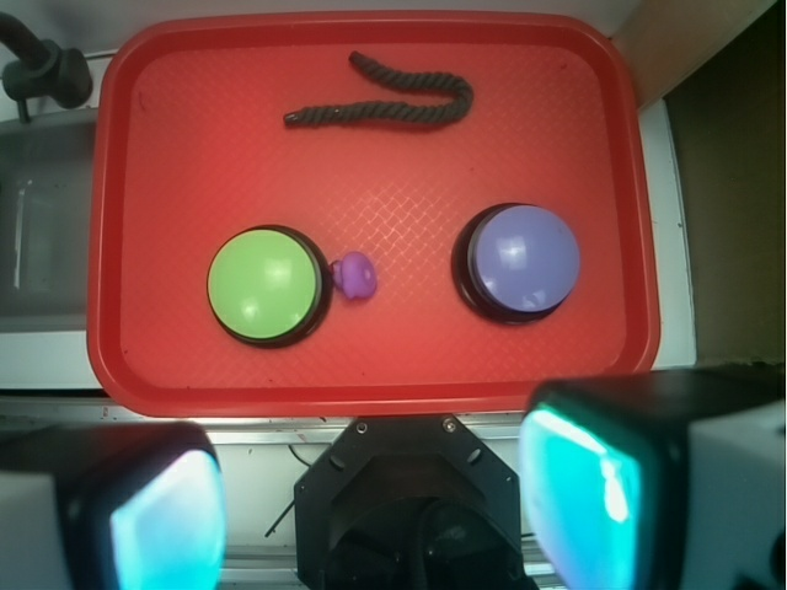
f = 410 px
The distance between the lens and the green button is 25.7 cm.
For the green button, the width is 7.1 cm.
